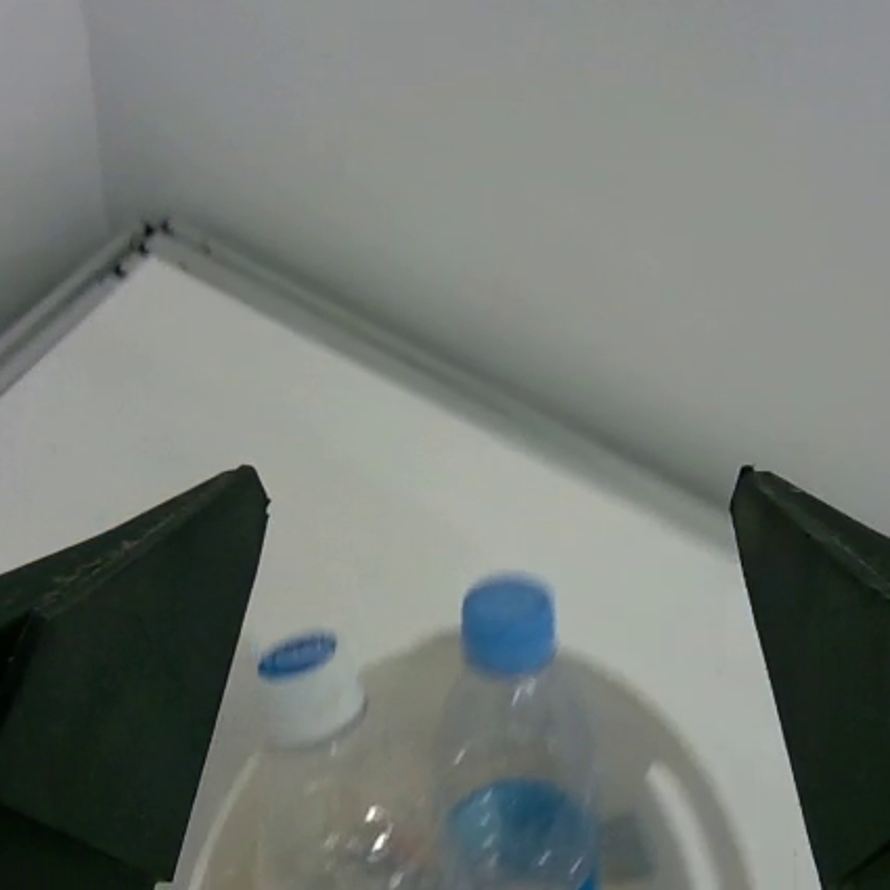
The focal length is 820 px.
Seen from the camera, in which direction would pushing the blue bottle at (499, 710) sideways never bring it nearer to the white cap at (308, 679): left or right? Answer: Right
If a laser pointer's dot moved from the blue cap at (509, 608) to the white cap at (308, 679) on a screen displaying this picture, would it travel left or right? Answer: Left
